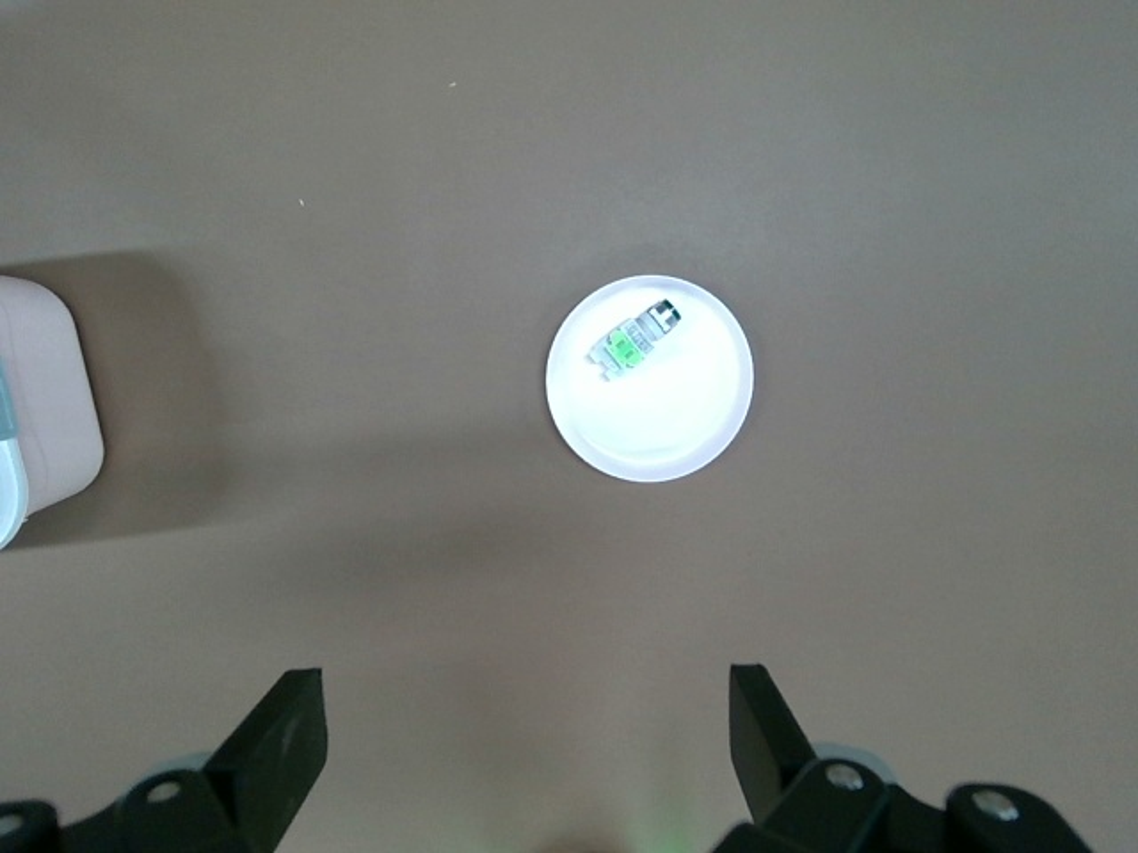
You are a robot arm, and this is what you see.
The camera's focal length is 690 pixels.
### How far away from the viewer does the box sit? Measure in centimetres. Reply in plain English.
The box sits about 53.9 centimeters away.

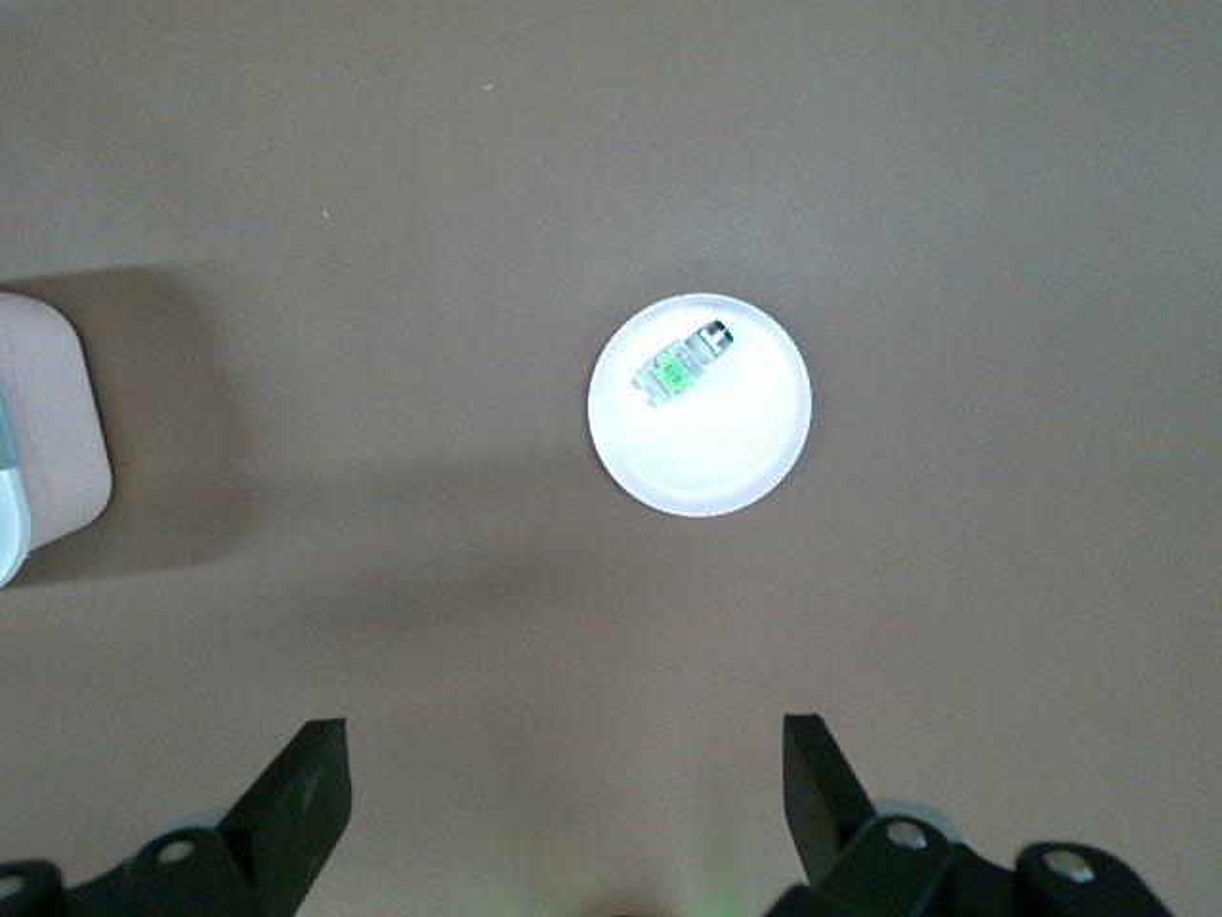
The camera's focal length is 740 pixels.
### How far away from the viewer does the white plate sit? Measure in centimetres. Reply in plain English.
The white plate sits about 63.1 centimeters away.

